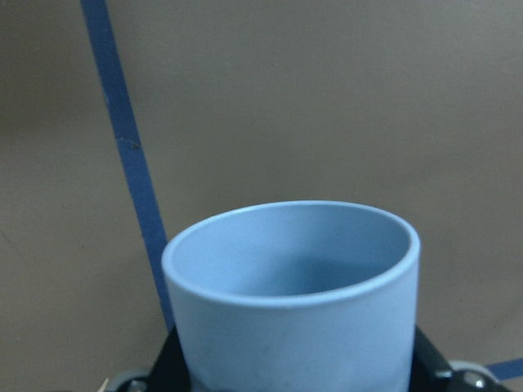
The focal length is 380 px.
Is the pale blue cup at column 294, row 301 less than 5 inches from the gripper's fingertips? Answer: Yes
